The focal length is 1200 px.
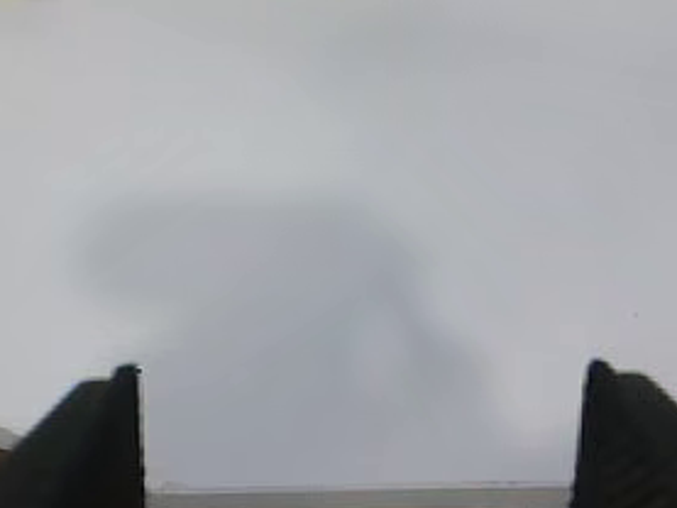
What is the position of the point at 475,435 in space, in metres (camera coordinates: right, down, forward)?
(0.039, 0.051, 0.339)

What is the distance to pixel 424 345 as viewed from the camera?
1.163 feet

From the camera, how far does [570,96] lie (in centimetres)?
41.0

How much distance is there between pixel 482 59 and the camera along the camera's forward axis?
1.374 ft

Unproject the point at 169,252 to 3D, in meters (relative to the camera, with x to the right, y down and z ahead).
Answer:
(-0.052, 0.000, 0.369)

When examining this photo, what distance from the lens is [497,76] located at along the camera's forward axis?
415 mm

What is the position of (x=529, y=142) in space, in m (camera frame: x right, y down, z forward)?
(0.064, -0.037, 0.399)

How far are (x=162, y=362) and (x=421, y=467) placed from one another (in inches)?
3.15

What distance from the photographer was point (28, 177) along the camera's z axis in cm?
38.3

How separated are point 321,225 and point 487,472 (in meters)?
0.094

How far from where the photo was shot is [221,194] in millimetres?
382

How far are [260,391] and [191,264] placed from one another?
4.8 centimetres

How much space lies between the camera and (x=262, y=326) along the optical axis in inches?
14.03

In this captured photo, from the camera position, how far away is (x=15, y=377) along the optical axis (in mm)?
345

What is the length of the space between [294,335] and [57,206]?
0.087 meters

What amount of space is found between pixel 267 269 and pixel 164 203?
0.134 ft

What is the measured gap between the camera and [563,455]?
1.106 ft
